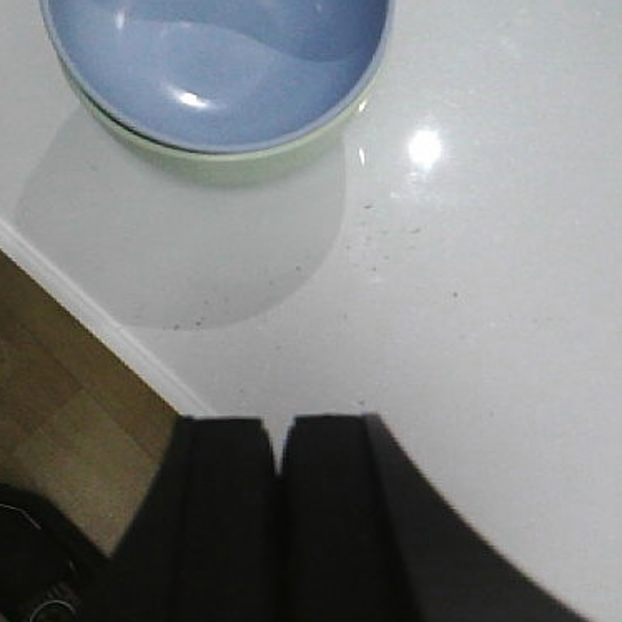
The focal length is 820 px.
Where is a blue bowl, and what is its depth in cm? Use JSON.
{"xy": [217, 4], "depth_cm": 37.1}
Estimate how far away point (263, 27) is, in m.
0.370
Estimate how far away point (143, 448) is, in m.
1.041
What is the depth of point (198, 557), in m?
0.084
